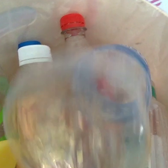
Q1. Please report the distance between the fingertips and the white cap seen at (35, 54).
A1. approximately 104 mm

Q2. Give the lateral move that would center the gripper on the red cap seen at (72, 22).
A2. 29 mm left

Q3. For alignment with the red cap seen at (72, 22), how much vertical motion in the tool frame does the gripper need?
A3. 51 mm up

